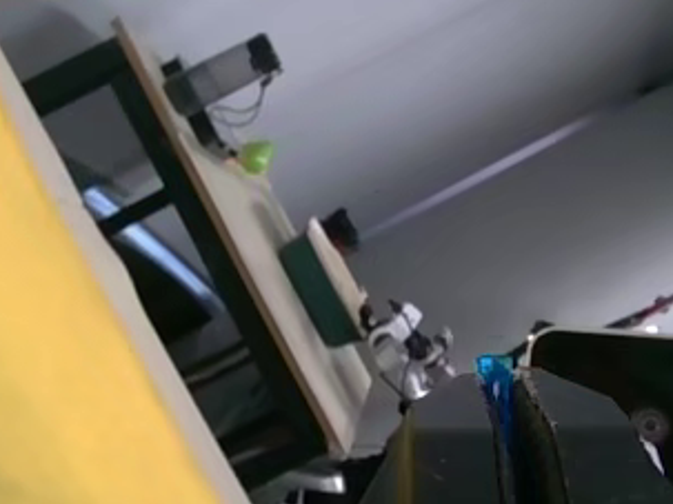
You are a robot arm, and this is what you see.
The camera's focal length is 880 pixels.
how far the point at (425, 467) from the point at (232, 58)
I need it in cm. Number only.

139.0

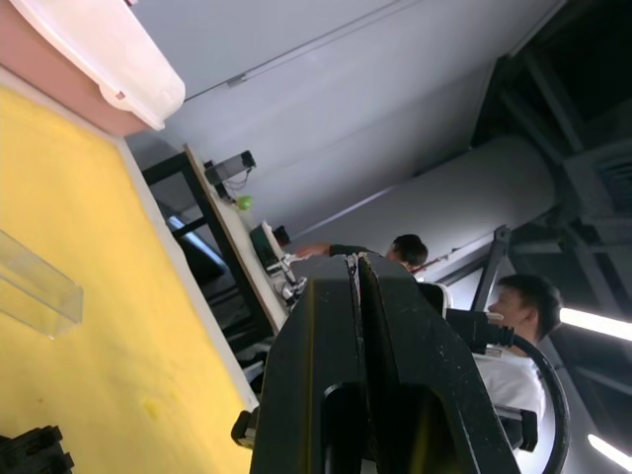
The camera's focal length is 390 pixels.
how far the point at (148, 322) from the point at (347, 288)
I need it in cm. Number only.

38.7

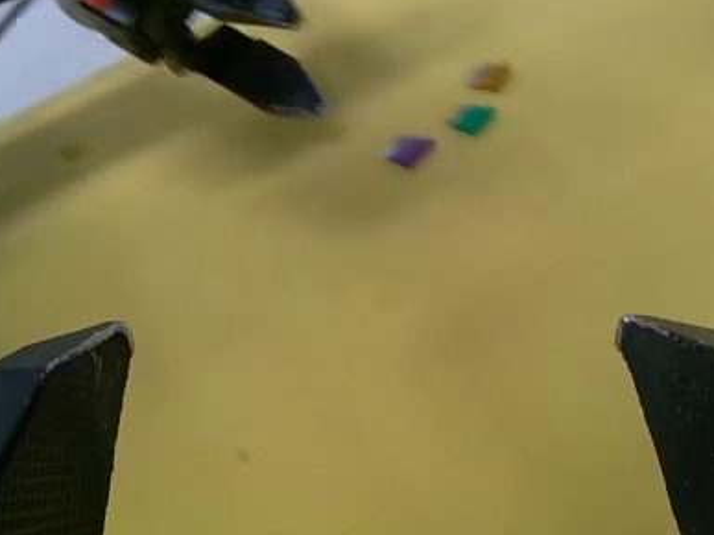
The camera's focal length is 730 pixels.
how far the point at (471, 141) from the point at (11, 109)
I need it in cm. Number only.

28.5

